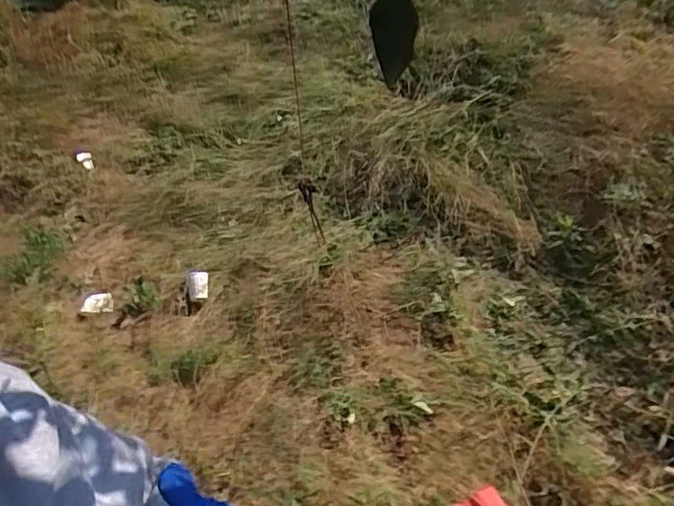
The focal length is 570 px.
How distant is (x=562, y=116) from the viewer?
199.8 cm

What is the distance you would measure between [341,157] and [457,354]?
3.068 ft

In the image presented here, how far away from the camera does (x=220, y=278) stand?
1.67 metres

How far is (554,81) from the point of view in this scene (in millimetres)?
2037

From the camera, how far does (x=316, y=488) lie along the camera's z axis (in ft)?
3.93

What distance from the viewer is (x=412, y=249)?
5.416ft

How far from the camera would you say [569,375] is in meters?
1.38

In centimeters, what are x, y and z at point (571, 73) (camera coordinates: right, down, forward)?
(82.9, -63.4, 202.4)

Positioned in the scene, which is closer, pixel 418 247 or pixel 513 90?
pixel 418 247

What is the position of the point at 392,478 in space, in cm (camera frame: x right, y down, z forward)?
(12.1, 49.1, 124.9)

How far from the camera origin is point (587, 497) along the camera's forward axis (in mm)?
1117

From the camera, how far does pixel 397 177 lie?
1867mm

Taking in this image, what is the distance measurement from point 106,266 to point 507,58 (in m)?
1.66

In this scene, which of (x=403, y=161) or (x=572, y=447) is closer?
(x=572, y=447)

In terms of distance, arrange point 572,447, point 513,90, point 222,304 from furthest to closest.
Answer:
point 513,90
point 222,304
point 572,447

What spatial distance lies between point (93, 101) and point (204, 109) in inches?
20.39

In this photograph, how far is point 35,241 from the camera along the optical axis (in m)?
1.81

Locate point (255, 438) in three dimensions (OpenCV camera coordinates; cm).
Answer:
(-19.0, 43.0, 132.9)

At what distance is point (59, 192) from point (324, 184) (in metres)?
0.93

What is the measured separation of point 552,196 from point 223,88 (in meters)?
1.64

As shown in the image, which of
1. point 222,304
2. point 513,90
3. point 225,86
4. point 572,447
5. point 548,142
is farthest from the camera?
point 225,86

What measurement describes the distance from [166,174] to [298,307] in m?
0.90

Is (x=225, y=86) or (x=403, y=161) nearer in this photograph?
(x=403, y=161)
